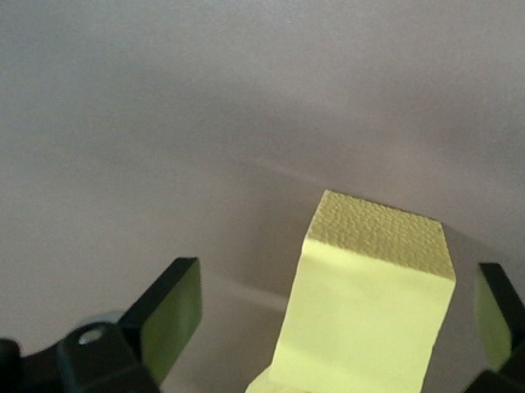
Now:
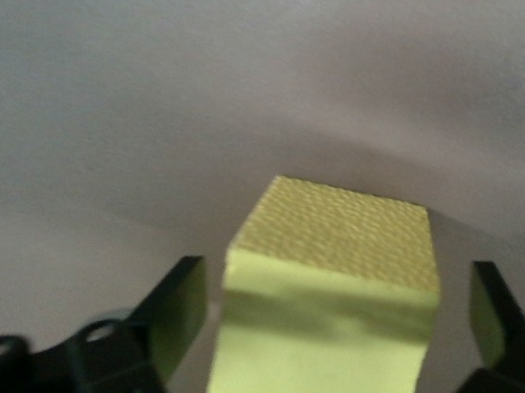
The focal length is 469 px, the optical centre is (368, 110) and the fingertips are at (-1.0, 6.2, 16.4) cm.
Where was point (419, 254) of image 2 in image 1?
[438, 254]
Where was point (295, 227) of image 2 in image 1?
[346, 228]
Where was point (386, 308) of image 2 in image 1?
[416, 289]
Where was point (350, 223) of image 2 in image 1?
[385, 229]
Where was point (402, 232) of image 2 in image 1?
[424, 238]
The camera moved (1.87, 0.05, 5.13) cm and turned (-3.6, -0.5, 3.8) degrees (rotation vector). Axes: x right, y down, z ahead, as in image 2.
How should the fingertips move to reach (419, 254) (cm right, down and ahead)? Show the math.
Match in image 1: (438, 254)
Lens distortion: small
With the camera's turn undone = (438, 254) rotated by (3.6, 0.5, -3.8) degrees = (449, 218)
Shift in y = 218 - 254 = -36 px
Pixels from centre = 218 - 110 = 108 px
Depth = (focal length * move down - pixels from centre * move ahead) / shift = (469 * 0.05 - 108 * 5.13) / (-36) = (23.45 - 554.04) / (-36) = -530.59 / (-36) = 14.7 cm
Right of the camera = (x - centre x) * depth / focal length = (419 - 368) * 14.7 / 469 = 1.6 cm
Down from the camera = (y - centre y) * depth / focal length = (254 - 110) * 14.7 / 469 = 4.5 cm
Offset = (right, down, depth) - fingertips = (1.6, 4.5, 14.7) - (-1.0, 6.2, 16.4) = (2.6, -1.7, -1.7) cm
Is that point where the fingertips would close? maybe
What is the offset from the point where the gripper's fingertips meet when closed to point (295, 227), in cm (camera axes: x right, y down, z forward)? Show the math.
Match in image 1: (346, 228)
Lens distortion: small
With the camera's turn undone = (346, 228) rotated by (3.6, 0.5, -3.8) degrees = (357, 198)
Shift in x = 357 - 295 = 62 px
Pixels from centre = 357 - 368 = -11 px
Depth = (focal length * move right - pixels from centre * move ahead) / shift = (469 * 1.87 - (-11) * 5.13) / 62 = (877.03 - (-56.43)) / 62 = 933.46 / 62 = 15.1 cm
Right of the camera = (x - centre x) * depth / focal length = (295 - 368) * 15.1 / 469 = -2.4 cm
Down from the camera = (y - centre y) * depth / focal length = (227 - 110) * 15.1 / 469 = 3.8 cm
Offset = (right, down, depth) - fingertips = (-2.4, 3.8, 15.1) - (-1.0, 6.2, 16.4) = (-1.4, -2.4, -1.3) cm
Is that point where the fingertips would close? no
